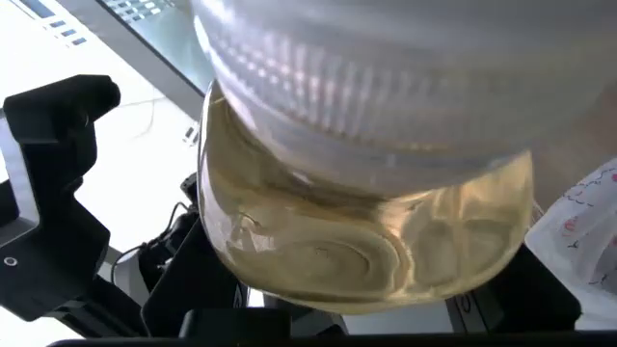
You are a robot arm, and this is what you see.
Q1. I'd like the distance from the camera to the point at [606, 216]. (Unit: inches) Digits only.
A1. 16.5

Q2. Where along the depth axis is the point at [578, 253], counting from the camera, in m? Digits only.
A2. 0.434

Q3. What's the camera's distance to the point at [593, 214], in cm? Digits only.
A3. 42.3

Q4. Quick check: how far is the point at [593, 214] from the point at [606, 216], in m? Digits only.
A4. 0.015

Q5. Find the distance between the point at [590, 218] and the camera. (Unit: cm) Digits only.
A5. 42.6

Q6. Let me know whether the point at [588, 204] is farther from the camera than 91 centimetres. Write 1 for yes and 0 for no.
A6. 0

